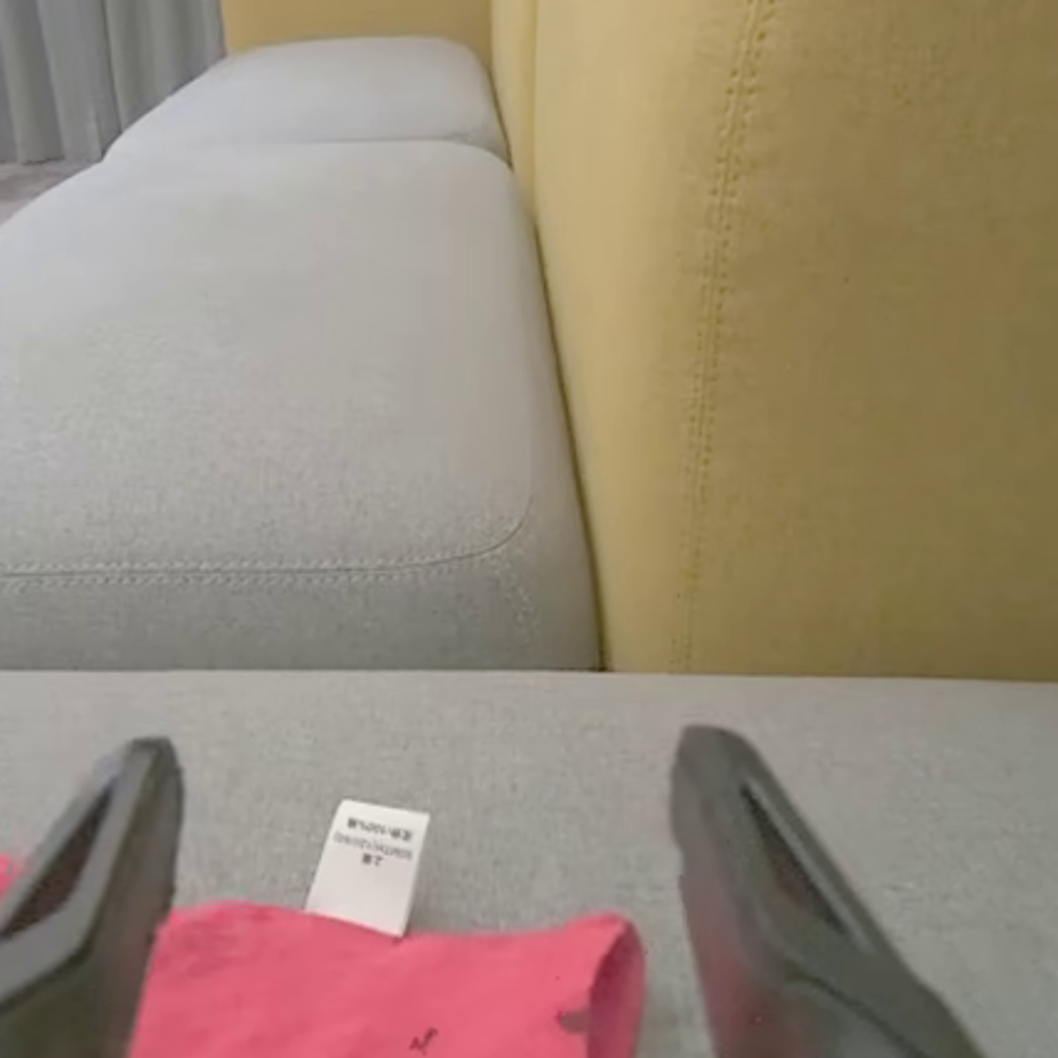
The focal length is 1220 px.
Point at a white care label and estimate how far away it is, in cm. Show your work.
Location: (369, 854)
Edge pixels: (354, 922), (387, 805)
Span in the image = √((387 − 354)² + (922 − 805)²) = 122 px
Actual span ≈ 3.1 cm
Depth = focal length × actual span ÷ span in the image = 1220 × 3.1 ÷ 122 = 31.0 cm
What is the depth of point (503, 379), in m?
0.786
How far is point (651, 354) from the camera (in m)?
0.528
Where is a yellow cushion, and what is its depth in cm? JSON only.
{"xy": [1007, 112], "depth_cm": 42.2}
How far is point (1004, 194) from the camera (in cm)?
43.5
